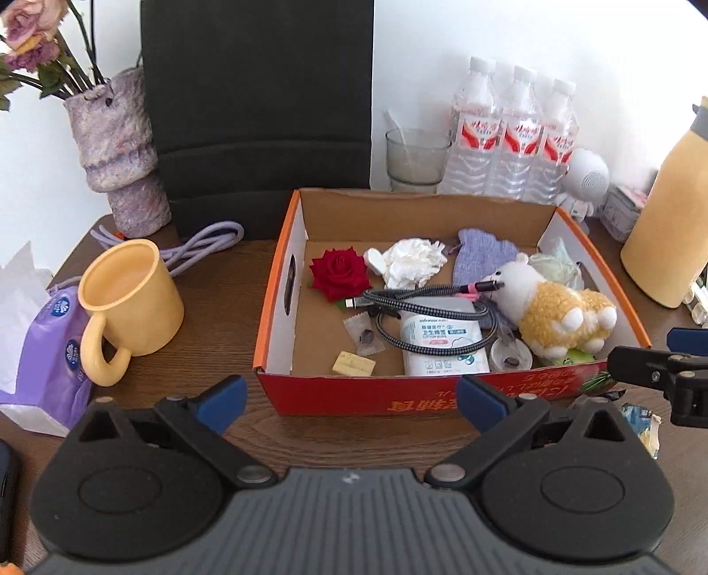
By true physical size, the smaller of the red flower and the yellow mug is the red flower.
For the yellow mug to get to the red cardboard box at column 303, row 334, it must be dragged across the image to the right.
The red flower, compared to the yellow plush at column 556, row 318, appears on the left side in the image.
